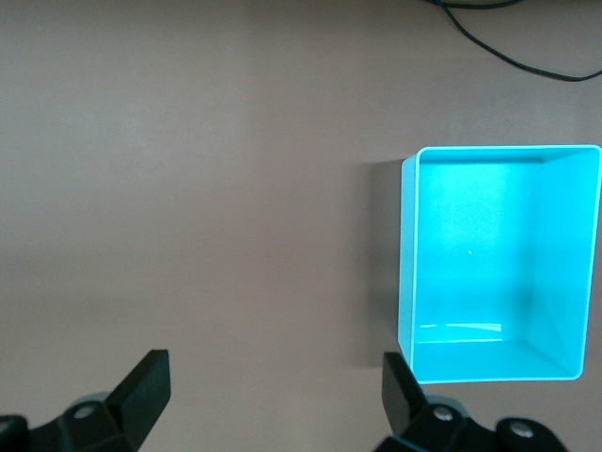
### Find the depth of the spot at <265, 391>. Measure in meters. A rough figure will do. Format: JSON
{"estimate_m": 0.59}

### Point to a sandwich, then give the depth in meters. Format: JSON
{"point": null, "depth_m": null}

### Give a pixel on the bin, and its distance along the optical axis in meters. Format: JSON
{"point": [406, 273], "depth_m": 0.51}

